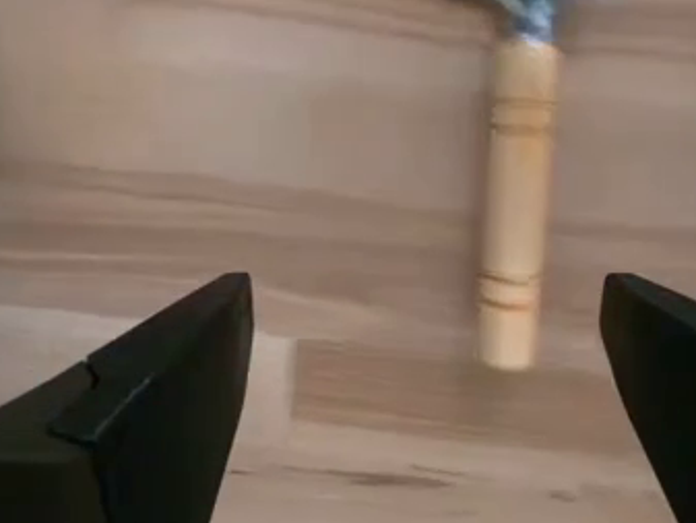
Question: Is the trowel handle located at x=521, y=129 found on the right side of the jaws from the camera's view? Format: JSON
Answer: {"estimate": true}

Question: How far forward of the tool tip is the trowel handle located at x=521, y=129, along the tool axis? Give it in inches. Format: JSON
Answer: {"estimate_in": 3.5}

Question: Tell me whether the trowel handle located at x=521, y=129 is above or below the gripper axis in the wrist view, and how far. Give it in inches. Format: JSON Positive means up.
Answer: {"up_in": 0.1}

